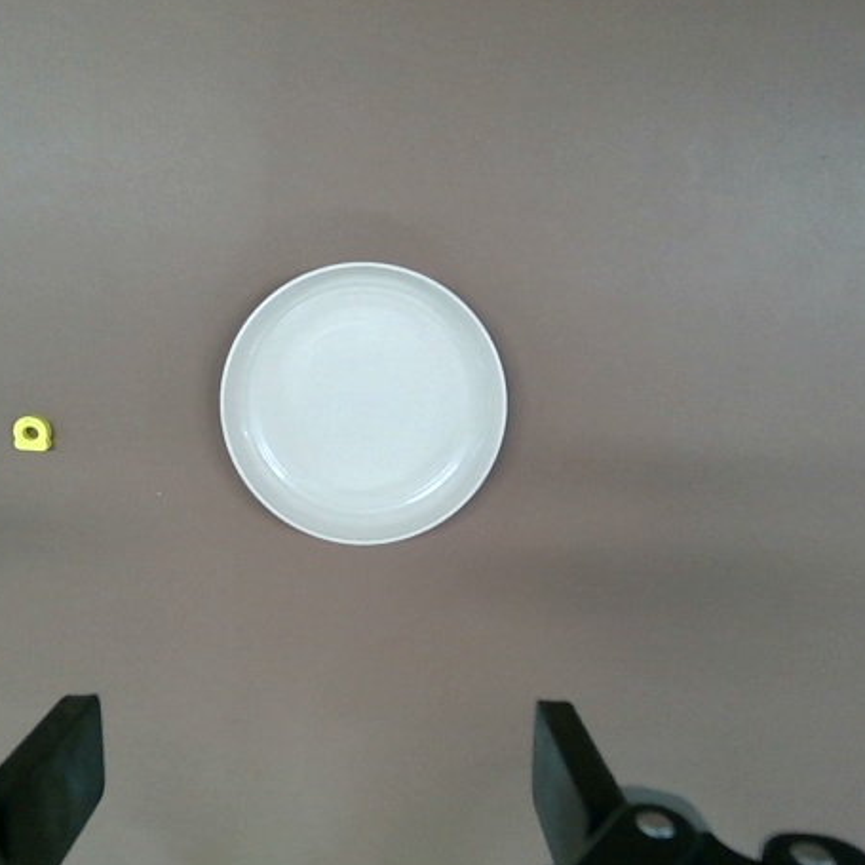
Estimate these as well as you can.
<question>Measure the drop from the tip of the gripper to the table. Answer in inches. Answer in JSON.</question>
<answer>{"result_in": 14.9}</answer>
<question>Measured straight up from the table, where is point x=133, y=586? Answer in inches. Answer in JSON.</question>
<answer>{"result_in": 0.0}</answer>
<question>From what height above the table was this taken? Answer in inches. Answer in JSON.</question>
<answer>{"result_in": 20.7}</answer>
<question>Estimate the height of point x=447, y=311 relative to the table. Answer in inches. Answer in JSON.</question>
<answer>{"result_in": 0.6}</answer>
